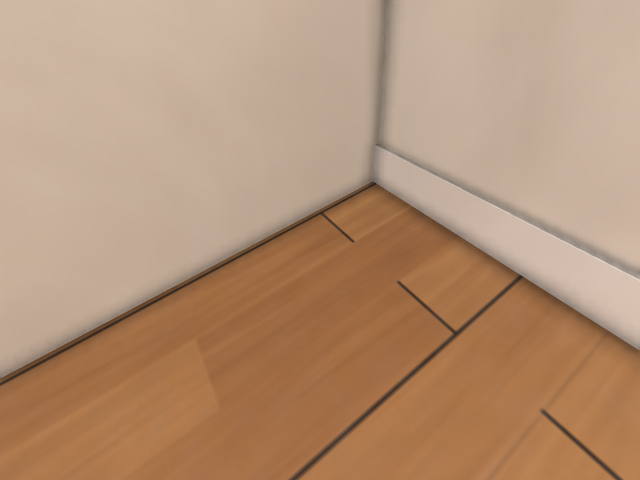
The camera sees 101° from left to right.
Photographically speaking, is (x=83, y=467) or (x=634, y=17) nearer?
(x=634, y=17)

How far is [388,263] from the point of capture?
497 millimetres

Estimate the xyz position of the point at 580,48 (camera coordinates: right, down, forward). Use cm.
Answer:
(27.1, -20.0, 27.7)

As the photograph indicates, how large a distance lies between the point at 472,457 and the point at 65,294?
59.4 centimetres

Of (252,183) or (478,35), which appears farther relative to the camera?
(252,183)

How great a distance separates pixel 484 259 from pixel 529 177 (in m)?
0.163

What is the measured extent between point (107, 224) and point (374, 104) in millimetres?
508

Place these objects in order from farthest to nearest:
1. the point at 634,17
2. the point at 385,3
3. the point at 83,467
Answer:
the point at 385,3 > the point at 83,467 > the point at 634,17

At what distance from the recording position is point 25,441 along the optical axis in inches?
14.16

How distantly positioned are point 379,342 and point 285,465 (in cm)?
19.2

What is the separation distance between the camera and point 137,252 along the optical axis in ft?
1.415

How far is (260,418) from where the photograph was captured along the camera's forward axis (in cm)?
35.0

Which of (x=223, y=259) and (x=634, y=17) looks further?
(x=223, y=259)

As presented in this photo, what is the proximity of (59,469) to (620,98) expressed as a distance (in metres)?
0.770

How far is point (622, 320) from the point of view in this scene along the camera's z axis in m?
0.356

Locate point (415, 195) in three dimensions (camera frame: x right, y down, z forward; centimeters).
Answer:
(20.5, -9.5, 57.0)

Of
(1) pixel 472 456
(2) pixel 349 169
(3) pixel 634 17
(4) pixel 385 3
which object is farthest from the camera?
(2) pixel 349 169

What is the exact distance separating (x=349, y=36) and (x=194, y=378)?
0.580m

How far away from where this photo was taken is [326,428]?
0.335 meters

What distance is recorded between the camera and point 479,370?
0.361m

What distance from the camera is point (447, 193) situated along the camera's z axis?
497mm

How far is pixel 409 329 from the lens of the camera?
40.9 cm

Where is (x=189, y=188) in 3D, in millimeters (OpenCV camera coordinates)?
(-206, -81, 420)
